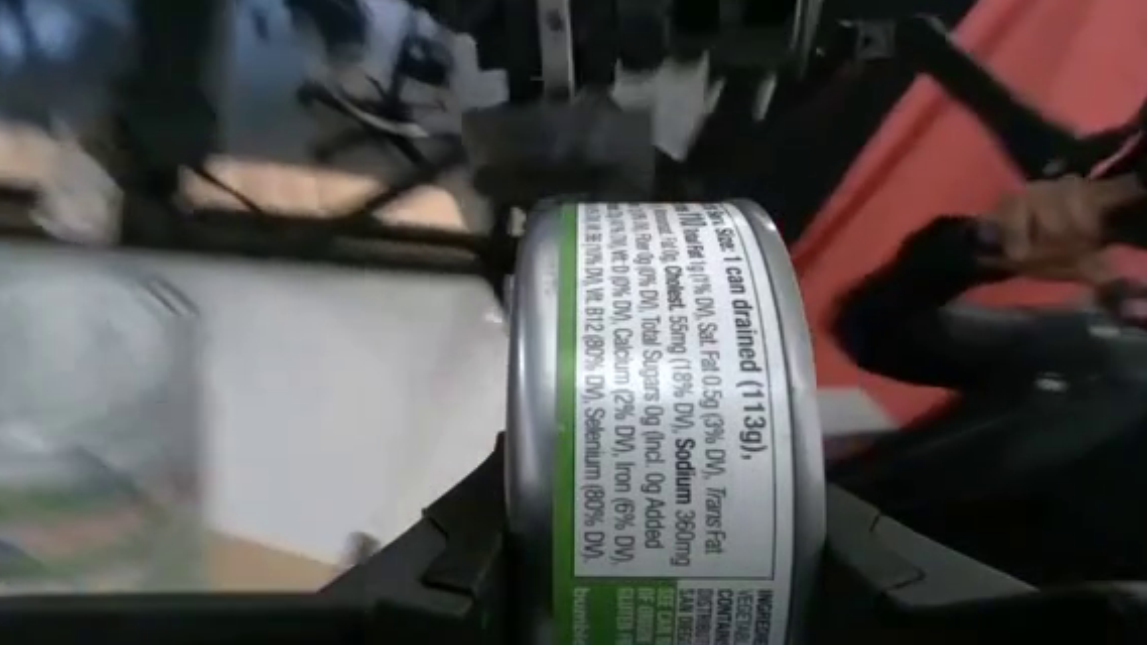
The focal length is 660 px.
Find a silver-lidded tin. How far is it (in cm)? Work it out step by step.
Position in the image: (664, 410)
Edges: (508, 457), (819, 453)
Span in the image = sqrt((819 - 508)**2 + (457 - 453)**2) = 311 px
Actual span ~ 3.3 cm
Distance = focal length * actual span / span in the image = 660 * 3.3 / 311 = 7.0 cm
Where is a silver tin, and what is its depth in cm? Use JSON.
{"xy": [539, 283], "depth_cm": 7.9}
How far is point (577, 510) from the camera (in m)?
0.067
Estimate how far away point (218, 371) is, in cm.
57.0
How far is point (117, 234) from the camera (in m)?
0.615
